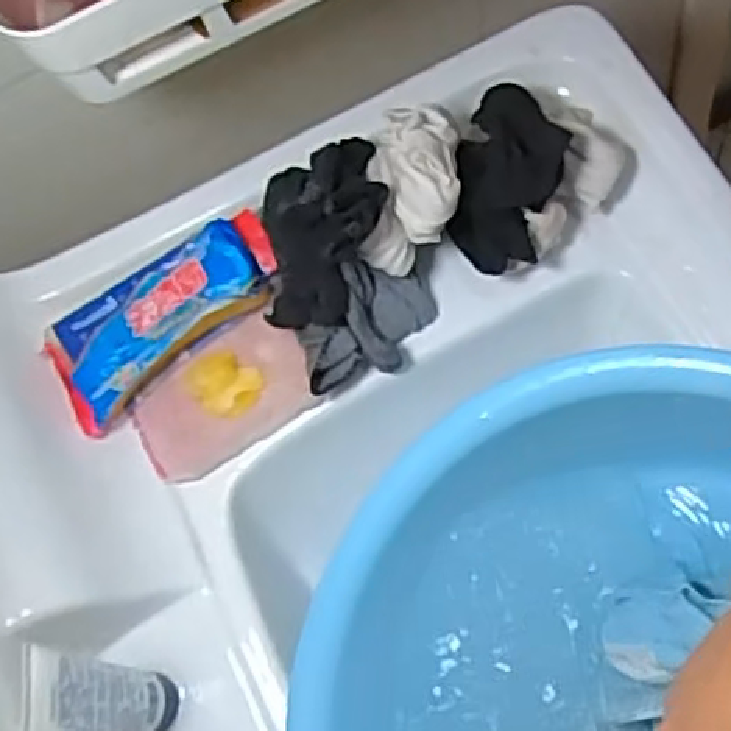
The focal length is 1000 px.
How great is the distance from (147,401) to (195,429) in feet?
0.116

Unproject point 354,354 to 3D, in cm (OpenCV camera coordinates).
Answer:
(-0.5, -0.7, 59.2)

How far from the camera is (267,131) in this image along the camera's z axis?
77.1 centimetres

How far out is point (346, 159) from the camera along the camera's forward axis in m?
0.586

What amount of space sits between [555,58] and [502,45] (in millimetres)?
36

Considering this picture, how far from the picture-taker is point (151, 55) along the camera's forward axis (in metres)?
0.507

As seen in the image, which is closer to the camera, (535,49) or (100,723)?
(100,723)

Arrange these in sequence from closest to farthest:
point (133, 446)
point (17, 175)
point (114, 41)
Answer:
point (114, 41) → point (133, 446) → point (17, 175)

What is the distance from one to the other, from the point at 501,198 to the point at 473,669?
0.259 m

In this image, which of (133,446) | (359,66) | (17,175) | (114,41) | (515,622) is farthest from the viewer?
(359,66)

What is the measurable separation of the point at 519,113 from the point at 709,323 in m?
0.172

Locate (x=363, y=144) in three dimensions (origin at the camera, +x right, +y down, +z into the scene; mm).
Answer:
(0, -135, 602)

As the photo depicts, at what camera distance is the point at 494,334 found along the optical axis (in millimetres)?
619

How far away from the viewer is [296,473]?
0.636m

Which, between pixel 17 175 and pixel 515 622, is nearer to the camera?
pixel 515 622

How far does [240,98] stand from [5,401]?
0.269 m

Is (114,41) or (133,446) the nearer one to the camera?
(114,41)

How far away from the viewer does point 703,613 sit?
459 millimetres

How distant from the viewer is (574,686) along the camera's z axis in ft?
1.759

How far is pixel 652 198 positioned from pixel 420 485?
237 millimetres

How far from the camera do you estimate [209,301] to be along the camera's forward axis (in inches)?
23.53

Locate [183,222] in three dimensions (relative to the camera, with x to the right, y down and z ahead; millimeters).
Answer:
(-111, -91, 642)

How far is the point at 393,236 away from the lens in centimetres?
57.0
